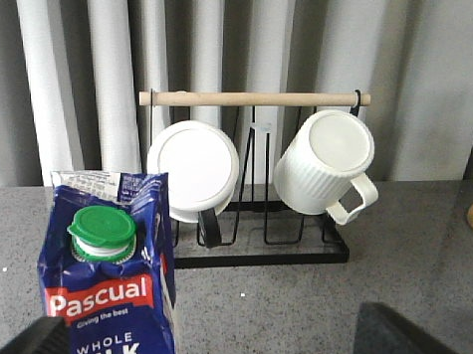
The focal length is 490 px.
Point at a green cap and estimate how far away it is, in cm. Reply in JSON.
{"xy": [102, 231], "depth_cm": 23.7}
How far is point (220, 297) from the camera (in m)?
0.49
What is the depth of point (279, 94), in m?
0.51
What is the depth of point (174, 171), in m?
0.45
